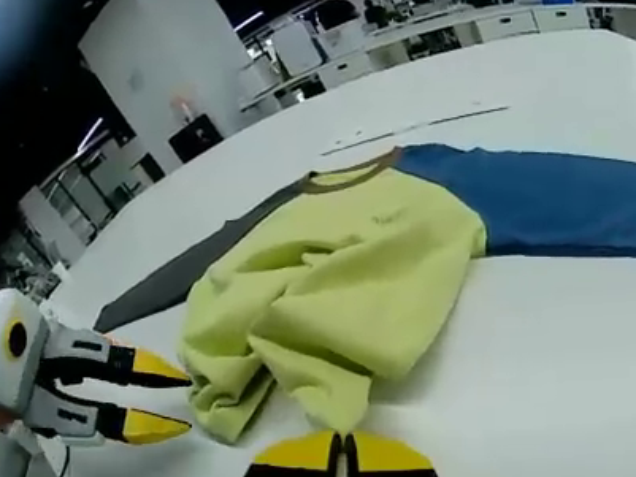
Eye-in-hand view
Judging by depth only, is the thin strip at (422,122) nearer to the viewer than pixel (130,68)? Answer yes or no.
yes
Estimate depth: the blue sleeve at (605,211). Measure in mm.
173
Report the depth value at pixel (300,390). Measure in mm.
142
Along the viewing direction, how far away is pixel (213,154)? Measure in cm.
115.2
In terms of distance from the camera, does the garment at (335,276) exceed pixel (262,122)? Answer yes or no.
no
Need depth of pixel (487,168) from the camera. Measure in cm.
27.9
